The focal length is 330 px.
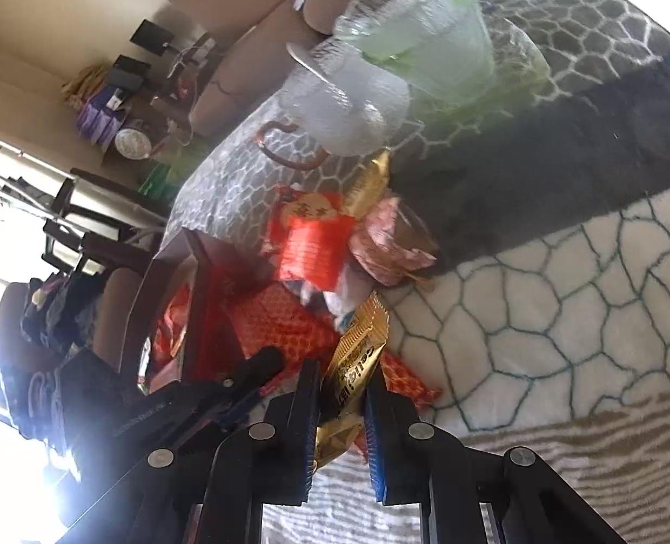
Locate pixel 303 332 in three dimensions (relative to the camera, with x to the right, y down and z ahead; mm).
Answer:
(-21, 41, 223)

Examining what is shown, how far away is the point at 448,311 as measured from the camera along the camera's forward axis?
181 mm

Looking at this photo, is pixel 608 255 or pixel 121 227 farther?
pixel 121 227

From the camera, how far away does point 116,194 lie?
1243mm

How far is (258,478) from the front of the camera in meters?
0.07

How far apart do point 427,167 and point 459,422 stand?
173 mm

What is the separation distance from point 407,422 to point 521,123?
0.20 metres

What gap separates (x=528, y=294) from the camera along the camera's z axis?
15.1cm

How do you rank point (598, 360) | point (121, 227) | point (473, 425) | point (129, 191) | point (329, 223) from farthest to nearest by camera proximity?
point (121, 227)
point (129, 191)
point (329, 223)
point (473, 425)
point (598, 360)

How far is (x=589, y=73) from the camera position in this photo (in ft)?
0.50

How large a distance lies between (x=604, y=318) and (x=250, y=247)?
0.34 metres

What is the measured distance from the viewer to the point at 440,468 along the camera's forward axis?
6.3 centimetres

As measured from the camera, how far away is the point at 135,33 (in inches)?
45.65

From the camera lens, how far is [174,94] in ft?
3.66

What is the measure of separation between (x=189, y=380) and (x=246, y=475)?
20.3 cm

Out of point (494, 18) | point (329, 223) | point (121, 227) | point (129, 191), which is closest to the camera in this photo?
point (329, 223)

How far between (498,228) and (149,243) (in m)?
1.51

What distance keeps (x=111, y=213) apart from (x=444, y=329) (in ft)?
6.21

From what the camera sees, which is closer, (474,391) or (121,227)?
(474,391)

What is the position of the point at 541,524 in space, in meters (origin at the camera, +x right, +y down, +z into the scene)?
(0.042, 0.051, 0.043)

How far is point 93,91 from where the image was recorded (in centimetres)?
136.0

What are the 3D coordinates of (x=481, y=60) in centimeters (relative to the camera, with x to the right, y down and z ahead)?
(9.7, -14.2, 17.4)

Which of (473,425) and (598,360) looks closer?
(598,360)
